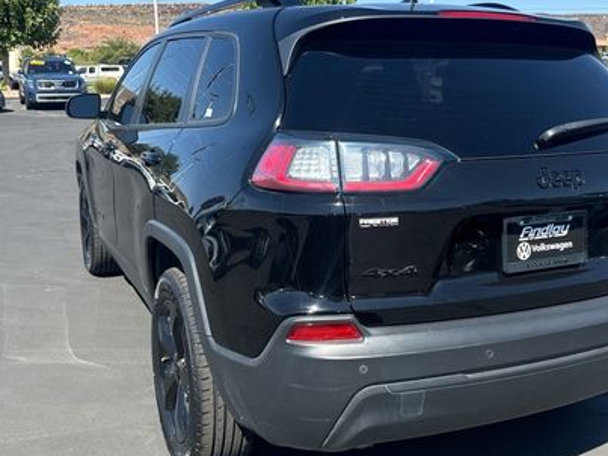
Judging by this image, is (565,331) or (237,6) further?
(237,6)

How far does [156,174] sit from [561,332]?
6.06ft

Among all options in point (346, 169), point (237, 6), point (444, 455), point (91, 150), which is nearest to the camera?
point (346, 169)

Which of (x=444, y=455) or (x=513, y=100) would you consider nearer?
(x=513, y=100)

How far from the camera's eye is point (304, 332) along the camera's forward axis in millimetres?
2441

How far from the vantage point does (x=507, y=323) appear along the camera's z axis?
2582mm

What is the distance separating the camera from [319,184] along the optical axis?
2.44 m

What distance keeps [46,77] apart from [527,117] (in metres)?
24.9

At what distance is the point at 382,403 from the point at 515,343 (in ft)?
1.61

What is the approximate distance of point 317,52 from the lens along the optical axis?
2.73 m

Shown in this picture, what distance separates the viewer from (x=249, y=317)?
8.43ft

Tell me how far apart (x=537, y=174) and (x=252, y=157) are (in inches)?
37.8

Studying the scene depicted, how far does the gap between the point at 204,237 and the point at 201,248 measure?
51mm

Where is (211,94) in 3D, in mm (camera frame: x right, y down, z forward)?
(-369, -538, 3219)

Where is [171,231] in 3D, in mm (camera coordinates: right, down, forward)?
(-525, 15, 3186)

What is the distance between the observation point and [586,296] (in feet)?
9.08

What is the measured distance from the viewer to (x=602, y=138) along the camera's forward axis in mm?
2863

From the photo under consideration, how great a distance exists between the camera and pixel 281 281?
8.14 feet

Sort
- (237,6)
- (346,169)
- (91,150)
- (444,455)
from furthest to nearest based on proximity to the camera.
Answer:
(91,150) > (237,6) > (444,455) > (346,169)

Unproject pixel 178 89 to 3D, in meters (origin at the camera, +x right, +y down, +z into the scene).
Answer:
(-0.57, -0.64, 3.69)

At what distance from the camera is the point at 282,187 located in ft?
8.16

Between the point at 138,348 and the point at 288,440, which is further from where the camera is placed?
the point at 138,348

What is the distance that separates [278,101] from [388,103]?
0.37m
